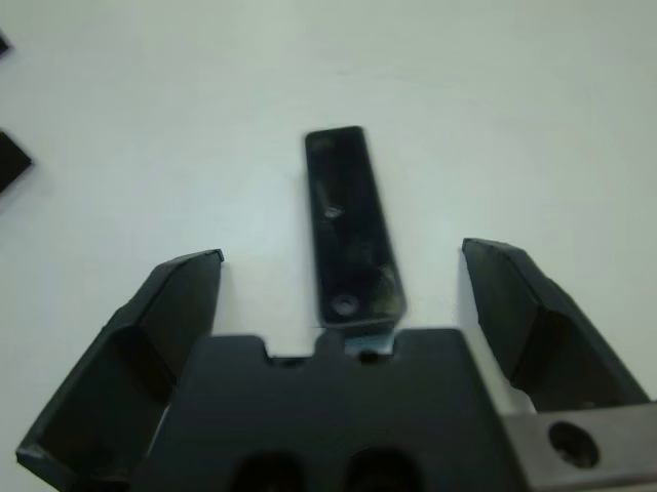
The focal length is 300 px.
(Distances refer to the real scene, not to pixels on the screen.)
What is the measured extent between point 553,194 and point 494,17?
6.82 inches

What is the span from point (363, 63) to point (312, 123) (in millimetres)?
66

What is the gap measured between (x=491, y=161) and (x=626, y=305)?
78 mm

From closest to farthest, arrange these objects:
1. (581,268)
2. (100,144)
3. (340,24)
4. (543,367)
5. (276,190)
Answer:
(543,367) → (581,268) → (276,190) → (100,144) → (340,24)

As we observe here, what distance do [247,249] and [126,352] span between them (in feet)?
0.193

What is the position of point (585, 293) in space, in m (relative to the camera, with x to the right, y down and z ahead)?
(0.087, 0.011, 0.107)

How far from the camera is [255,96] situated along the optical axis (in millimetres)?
177

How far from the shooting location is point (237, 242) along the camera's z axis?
125mm

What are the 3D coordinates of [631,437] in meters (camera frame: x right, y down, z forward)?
(0.045, 0.027, 0.045)

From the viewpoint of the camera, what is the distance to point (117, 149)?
159mm

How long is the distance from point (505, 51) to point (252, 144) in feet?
0.562

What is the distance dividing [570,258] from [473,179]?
5.0cm

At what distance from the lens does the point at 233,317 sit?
0.108 metres

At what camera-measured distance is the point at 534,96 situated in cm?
16.5

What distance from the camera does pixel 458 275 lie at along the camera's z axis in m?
0.112

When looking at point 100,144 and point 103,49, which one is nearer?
point 100,144

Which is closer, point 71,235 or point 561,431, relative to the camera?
point 561,431

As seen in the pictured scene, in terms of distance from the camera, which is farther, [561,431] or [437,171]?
[437,171]

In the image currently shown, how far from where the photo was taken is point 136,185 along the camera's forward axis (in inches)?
5.69

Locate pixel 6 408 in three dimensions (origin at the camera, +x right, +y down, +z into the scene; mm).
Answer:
(-109, 48, 95)

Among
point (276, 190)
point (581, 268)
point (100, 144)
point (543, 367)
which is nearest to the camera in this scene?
point (543, 367)

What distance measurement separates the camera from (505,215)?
0.125 metres

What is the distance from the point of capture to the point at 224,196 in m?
0.138
